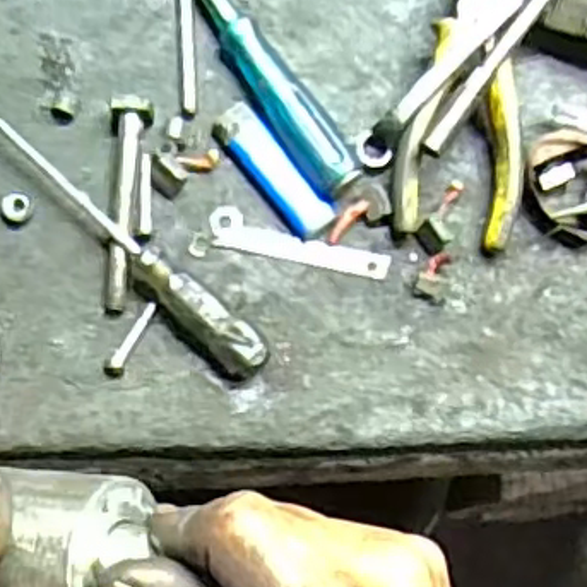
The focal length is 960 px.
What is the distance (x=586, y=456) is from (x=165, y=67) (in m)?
0.311

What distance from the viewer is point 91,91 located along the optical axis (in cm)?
51.9

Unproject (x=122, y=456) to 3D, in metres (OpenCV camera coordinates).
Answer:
(-0.089, 0.085, 0.489)

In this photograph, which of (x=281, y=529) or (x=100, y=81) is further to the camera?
(x=100, y=81)

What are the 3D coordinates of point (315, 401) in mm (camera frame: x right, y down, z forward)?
(12, 56, 491)

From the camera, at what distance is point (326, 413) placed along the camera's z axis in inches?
19.21

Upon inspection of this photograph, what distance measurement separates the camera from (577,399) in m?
0.497

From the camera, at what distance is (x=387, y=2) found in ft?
1.765

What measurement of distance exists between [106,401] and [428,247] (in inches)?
7.38

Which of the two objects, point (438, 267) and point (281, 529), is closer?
point (281, 529)

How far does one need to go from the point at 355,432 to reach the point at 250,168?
149mm

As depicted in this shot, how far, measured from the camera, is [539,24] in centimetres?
52.4

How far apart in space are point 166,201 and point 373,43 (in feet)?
0.460

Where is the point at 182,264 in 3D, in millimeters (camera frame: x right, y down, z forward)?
(-58, -14, 506)

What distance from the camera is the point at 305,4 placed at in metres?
0.534

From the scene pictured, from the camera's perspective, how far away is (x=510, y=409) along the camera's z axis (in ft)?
1.622

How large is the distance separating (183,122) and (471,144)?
154 mm

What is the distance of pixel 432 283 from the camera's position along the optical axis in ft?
1.655

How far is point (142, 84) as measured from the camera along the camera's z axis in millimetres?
520

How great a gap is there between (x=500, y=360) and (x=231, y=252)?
6.00 inches

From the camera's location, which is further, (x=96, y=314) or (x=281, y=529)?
(x=96, y=314)
